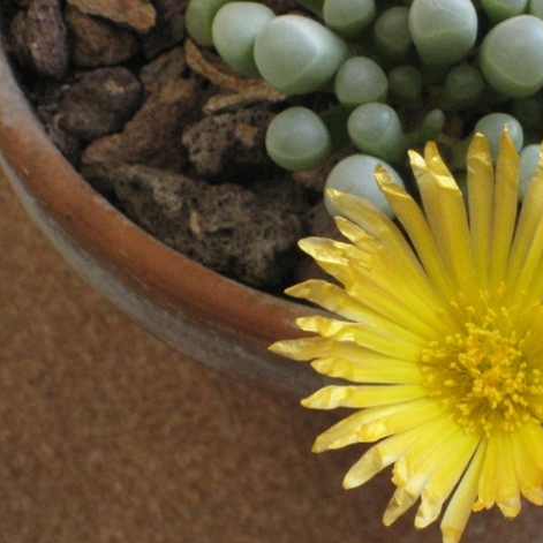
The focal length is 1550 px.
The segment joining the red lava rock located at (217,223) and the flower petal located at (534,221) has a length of 0.045 m.
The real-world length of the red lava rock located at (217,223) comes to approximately 0.027 m.
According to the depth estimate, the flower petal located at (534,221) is 0.195 m from the camera.
